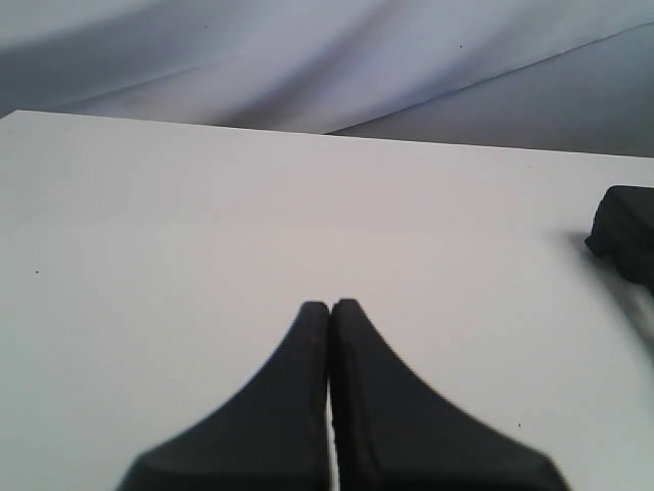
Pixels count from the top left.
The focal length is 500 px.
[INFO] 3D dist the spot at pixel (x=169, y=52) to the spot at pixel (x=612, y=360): 0.795 m.
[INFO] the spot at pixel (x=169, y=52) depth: 0.870 m.
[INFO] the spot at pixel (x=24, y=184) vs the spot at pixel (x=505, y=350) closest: The spot at pixel (x=505, y=350).
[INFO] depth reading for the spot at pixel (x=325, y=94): 0.907 m.
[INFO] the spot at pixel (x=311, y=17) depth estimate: 0.836 m.
